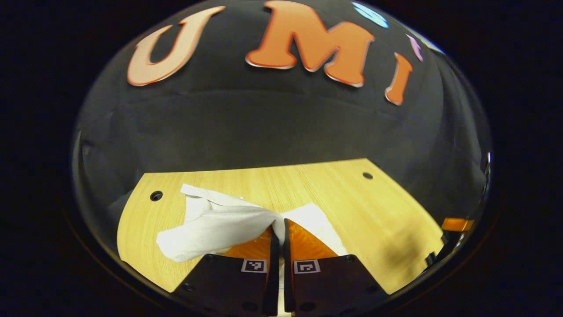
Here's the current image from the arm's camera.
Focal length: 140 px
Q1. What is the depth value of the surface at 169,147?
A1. Around 0.343m.

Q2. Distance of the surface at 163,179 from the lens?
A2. 0.389m or so.

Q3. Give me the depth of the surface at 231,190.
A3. 0.407m, roughly.

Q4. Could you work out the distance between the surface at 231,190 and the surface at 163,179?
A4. I'd say 0.291m.

